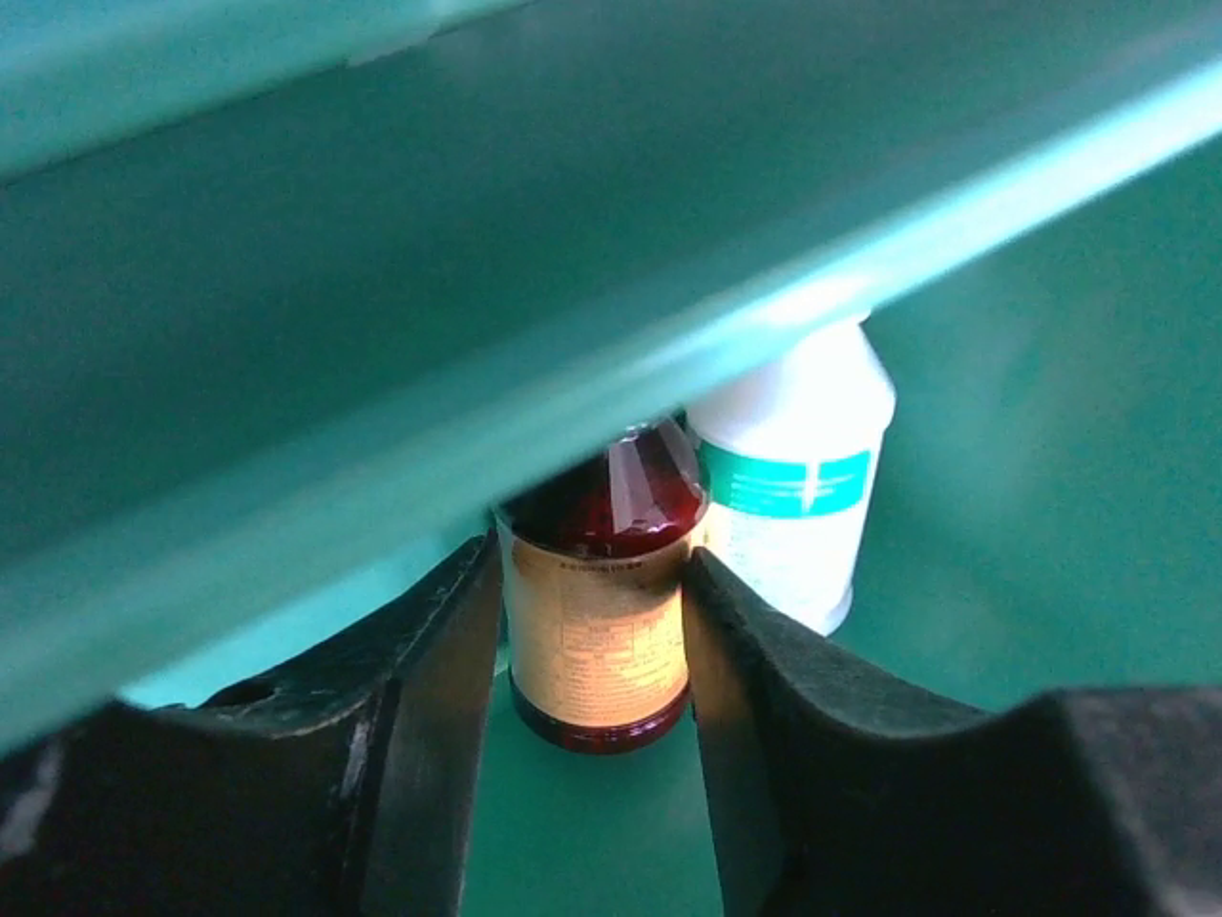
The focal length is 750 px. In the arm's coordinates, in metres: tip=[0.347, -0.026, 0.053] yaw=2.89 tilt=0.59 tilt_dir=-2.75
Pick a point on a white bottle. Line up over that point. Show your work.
White bottle: at (791, 434)
Going straight down, the gripper lands at: (588, 558)
Gap right in the picture ≈ 0.041 m
Gap up in the picture ≈ 0.021 m
Picture right, in the arm's axes = (cos(yaw), sin(yaw)) = (cos(2.89), sin(2.89)) = (-0.969, 0.249)
Picture up, in the arm's axes = (-sin(yaw), cos(yaw)) = (-0.249, -0.969)
Move = gap right × picture right + gap up × picture up = 0.041 × (-0.969, 0.249) + 0.021 × (-0.249, -0.969) = (-0.045, -0.010) m
New position = tip + move = (0.347, -0.026) + (-0.045, -0.010) = (0.302, -0.036) m
Length of the move = √((-0.045)² + (-0.010)²) = 0.046 m
Lined up to begin with (within 0.02 m)? 0.046 ≥ 0.02, so no
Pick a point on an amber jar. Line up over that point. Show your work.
Amber jar: at (596, 543)
Going straight down, the gripper lands at: (588, 558)
Gap right in the picture ≈ -0.004 m
Gap up in the picture ≈ 0.010 m
Picture right, in the arm's axes = (cos(yaw), sin(yaw)) = (cos(2.89), sin(2.89)) = (-0.969, 0.249)
Picture up, in the arm's axes = (-sin(yaw), cos(yaw)) = (-0.249, -0.969)
Move = gap right × picture right + gap up × picture up = -0.004 × (-0.969, 0.249) + 0.010 × (-0.249, -0.969) = (0.001, -0.011) m
New position = tip + move = (0.347, -0.026) + (0.001, -0.011) = (0.348, -0.037) m
Length of the move = √(0.001² + (-0.011)²) = 0.011 m
Lined up to begin with (within 0.02 m)? 0.011 < 0.02, so yes
